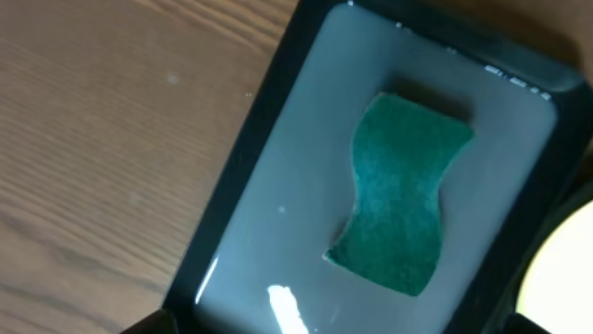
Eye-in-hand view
Is the surface at (572, 295) farther from the camera than the surface at (40, 56), or is it the other way around?
(A) the surface at (40, 56)
(B) the surface at (572, 295)
A
I'm trying to tell which is farther from the camera, the surface at (129, 215) or the surface at (423, 244).
(A) the surface at (423, 244)
(B) the surface at (129, 215)
B
From the camera's viewpoint, is the surface at (169, 7) closer in than the surface at (496, 20)?
(A) No
(B) Yes
A
What's the depth of the surface at (222, 89) in this frame?
(A) 7 inches
(B) 22 inches
(C) 12 inches
C
How far off is the surface at (129, 215) from the surface at (222, 89)?
(A) 5 inches
(B) 9 inches
(C) 2 inches
A
